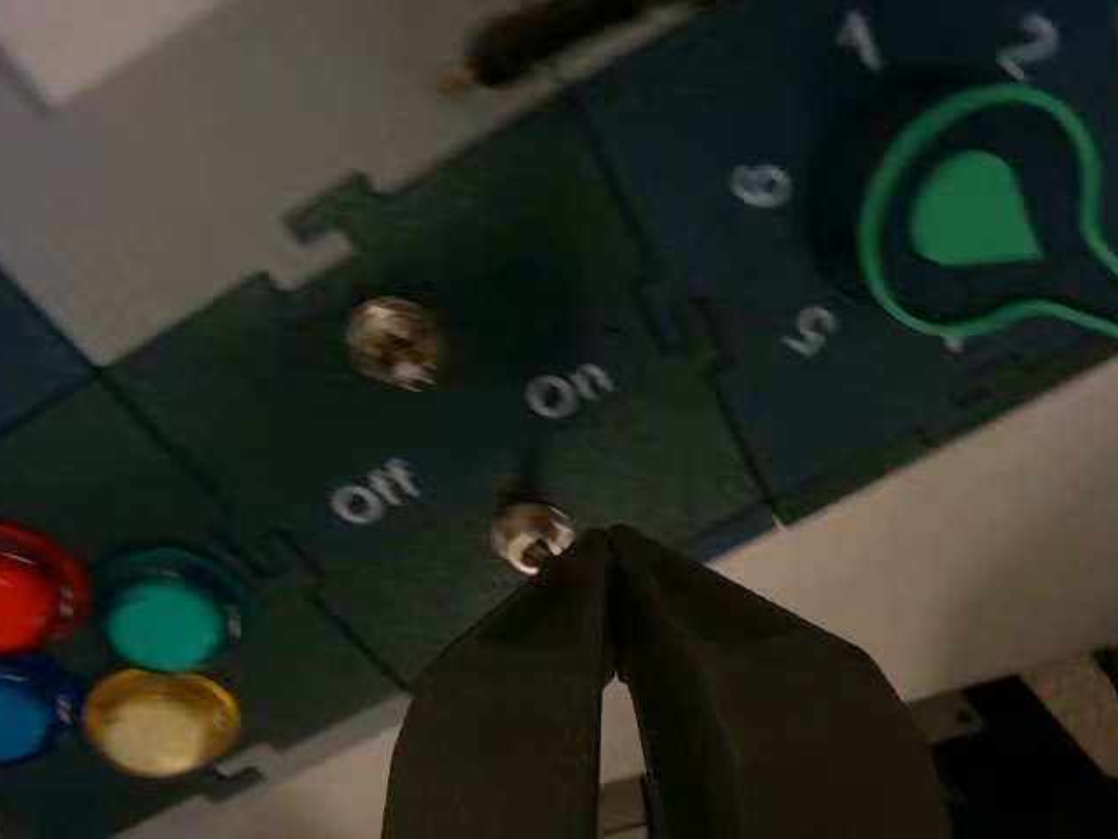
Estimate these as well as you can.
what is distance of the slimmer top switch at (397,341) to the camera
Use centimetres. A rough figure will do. 14 cm
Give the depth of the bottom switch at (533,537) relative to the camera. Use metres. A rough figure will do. 0.16 m
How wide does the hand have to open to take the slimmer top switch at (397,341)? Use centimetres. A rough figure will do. 2 cm
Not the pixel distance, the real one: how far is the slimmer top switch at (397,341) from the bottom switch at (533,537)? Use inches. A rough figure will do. 2 in
